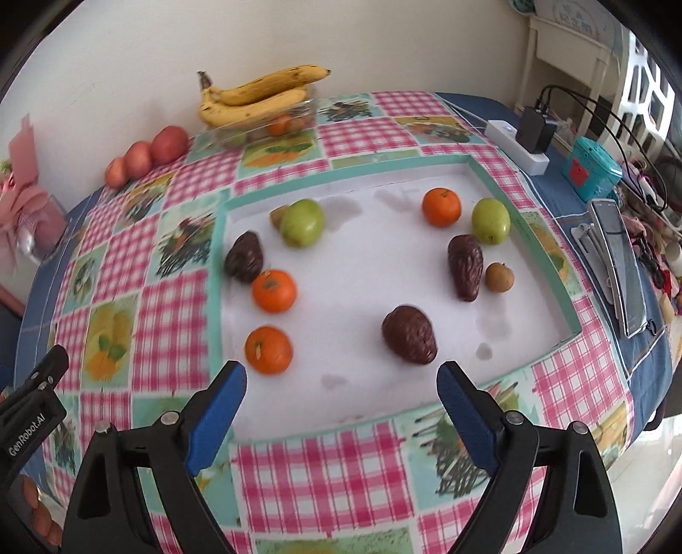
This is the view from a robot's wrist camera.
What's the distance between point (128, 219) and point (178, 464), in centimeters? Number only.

42.9

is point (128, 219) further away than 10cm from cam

Yes.

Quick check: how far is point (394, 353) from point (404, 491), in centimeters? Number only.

10.5

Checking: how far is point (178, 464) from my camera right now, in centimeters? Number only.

4.8

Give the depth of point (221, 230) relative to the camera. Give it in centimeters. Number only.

23.7

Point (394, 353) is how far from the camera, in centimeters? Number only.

18.8

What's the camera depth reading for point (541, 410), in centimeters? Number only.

15.0

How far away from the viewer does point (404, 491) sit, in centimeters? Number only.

13.9

